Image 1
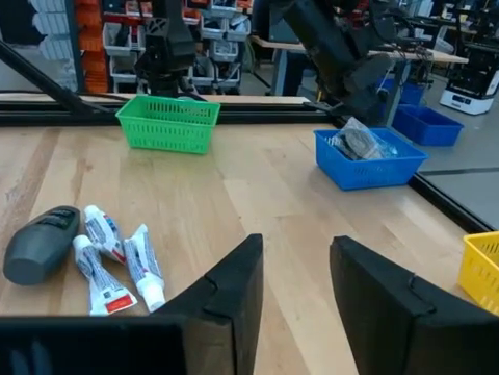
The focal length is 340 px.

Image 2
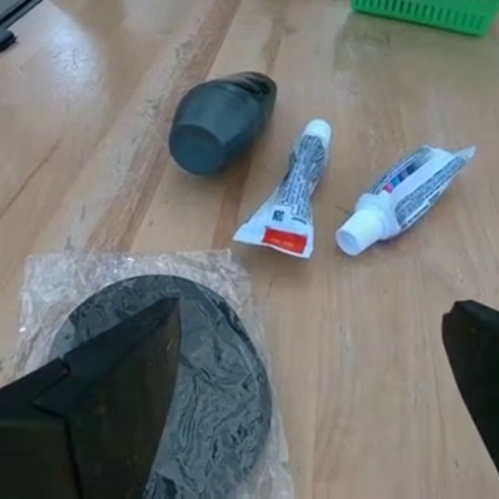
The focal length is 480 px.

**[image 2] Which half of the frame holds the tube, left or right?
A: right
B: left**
A

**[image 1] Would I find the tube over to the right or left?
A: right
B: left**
B

